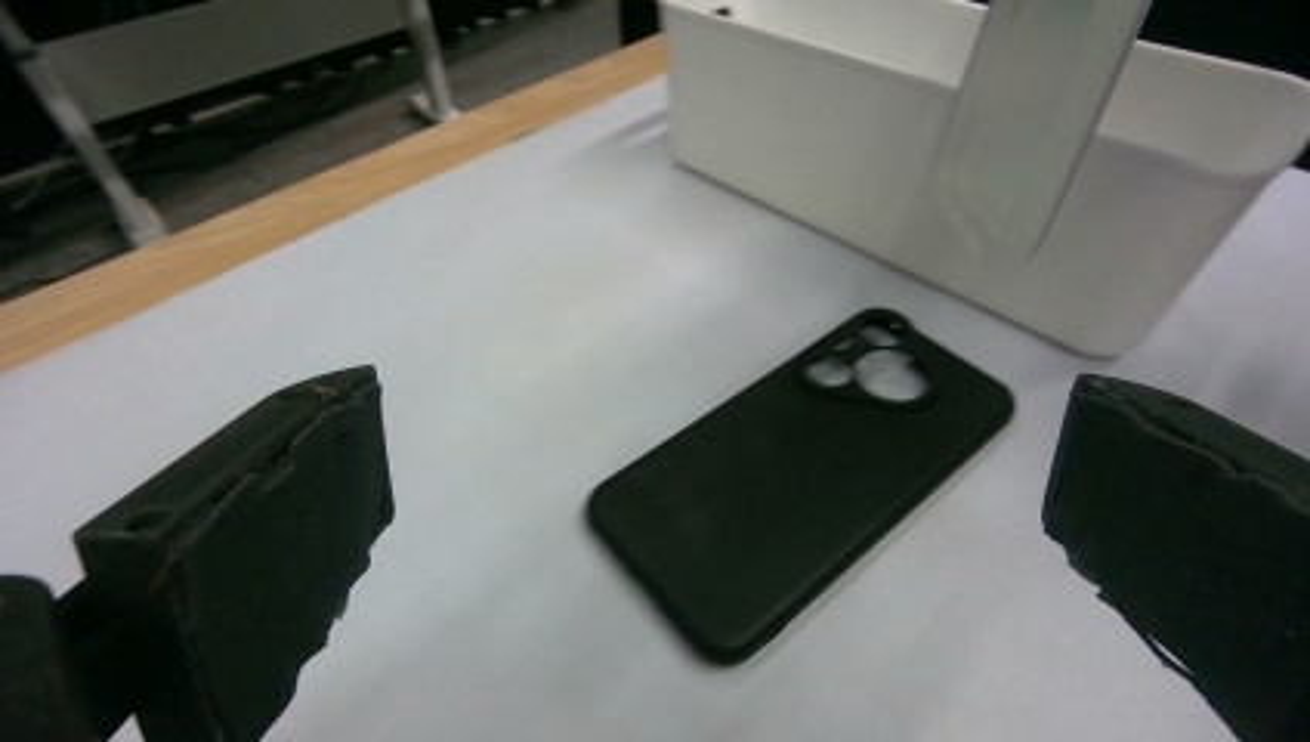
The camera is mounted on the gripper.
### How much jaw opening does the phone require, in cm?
7.4

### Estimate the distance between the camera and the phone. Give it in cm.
22.9

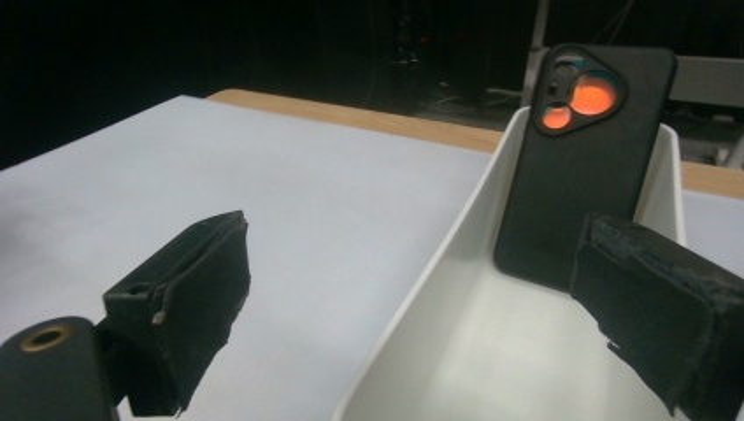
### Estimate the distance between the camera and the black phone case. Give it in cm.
24.7

